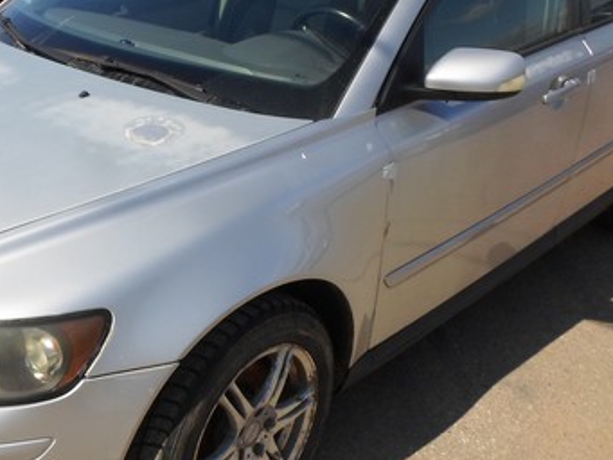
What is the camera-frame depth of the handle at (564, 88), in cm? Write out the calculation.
Edge pixels: (573, 76), (546, 104)
Physical span across the line of sight ≈ 11.4 cm
Apparent span = √((573 - 546)² + (104 - 76)²) = 39 px
Focal length ≈ 850 px
Distance = focal length × physical span / apparent span = 850 × 11.4 / 39 = 248.5 cm
